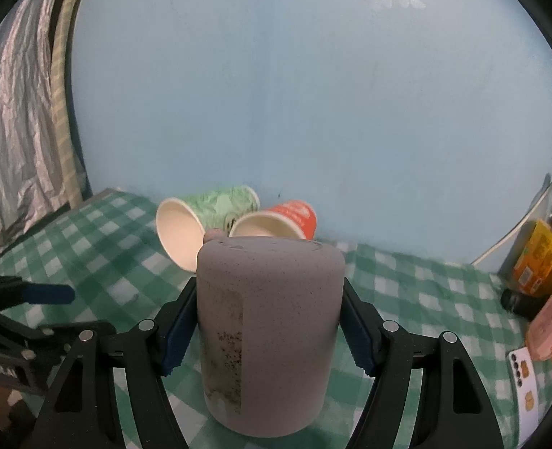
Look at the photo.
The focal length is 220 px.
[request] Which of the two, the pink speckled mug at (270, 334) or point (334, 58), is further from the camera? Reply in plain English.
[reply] Point (334, 58) is more distant.
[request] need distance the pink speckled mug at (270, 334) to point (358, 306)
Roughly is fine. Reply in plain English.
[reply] I'd say 41 mm.
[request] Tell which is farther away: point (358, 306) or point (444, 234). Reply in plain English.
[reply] Point (444, 234) is the more distant one.
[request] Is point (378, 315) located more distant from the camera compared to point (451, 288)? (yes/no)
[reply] no
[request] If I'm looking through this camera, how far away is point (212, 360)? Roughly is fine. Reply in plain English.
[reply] Somewhere near 81 mm.
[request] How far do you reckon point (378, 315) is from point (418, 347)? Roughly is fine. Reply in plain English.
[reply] Roughly 24 mm in a straight line.
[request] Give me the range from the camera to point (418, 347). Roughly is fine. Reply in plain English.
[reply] The depth is 64 mm.
